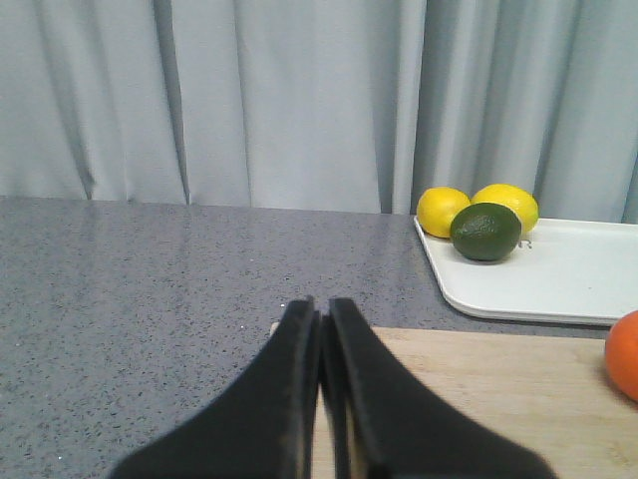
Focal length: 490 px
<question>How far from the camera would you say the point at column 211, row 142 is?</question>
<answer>around 66.4 centimetres</answer>
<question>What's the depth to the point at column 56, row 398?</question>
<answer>around 31.9 centimetres</answer>
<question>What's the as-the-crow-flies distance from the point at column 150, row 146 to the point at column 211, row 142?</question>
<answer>around 8.3 centimetres</answer>
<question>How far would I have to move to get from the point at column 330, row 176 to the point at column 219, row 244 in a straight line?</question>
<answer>around 20.3 centimetres</answer>
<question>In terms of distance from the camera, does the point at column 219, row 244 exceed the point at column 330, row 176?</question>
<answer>no</answer>
